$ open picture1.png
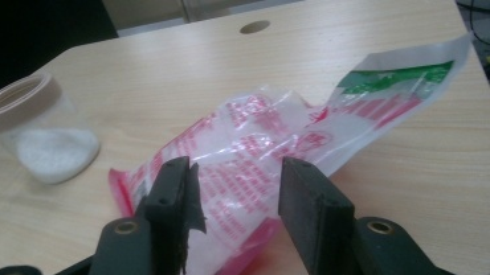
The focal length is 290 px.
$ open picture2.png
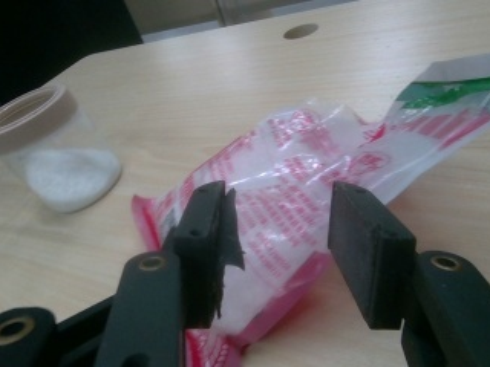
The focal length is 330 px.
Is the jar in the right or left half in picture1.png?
left
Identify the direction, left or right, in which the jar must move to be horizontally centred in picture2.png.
right
